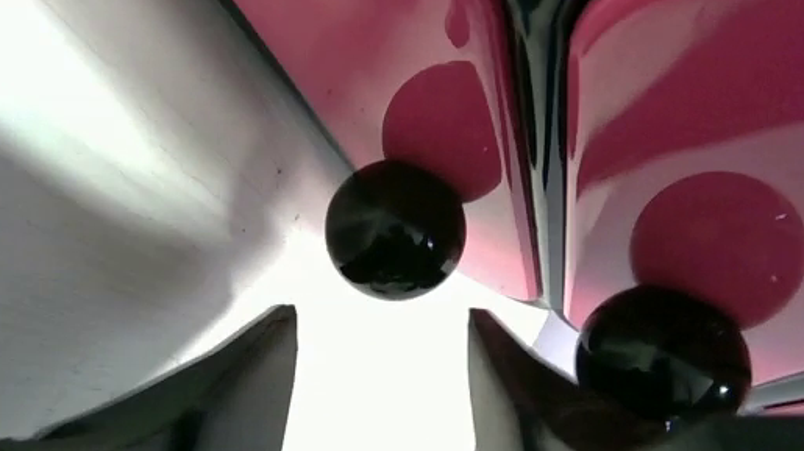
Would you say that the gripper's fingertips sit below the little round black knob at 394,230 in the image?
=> Yes.
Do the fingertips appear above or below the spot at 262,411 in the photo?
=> The fingertips appear above the spot at 262,411 in the photo.
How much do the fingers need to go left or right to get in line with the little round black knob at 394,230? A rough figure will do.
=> Something like 4 millimetres right.
